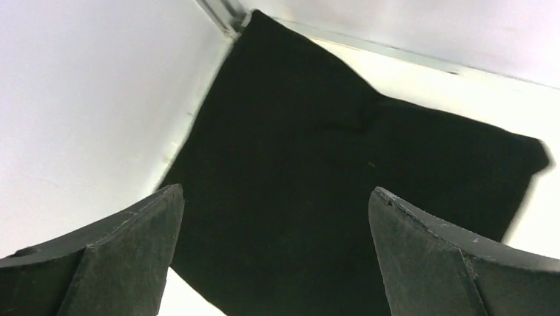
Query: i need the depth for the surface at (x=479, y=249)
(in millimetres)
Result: 79 mm from the camera.
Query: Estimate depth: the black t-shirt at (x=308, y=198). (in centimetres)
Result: Somewhere near 30.2 cm.
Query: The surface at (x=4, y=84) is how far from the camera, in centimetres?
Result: 23.2 cm or so.
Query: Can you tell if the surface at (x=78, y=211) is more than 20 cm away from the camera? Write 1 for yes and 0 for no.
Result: 1
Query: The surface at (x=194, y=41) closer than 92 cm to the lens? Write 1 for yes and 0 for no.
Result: 1
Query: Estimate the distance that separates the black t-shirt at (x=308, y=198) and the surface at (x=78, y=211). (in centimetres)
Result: It comes to 24.3 cm.
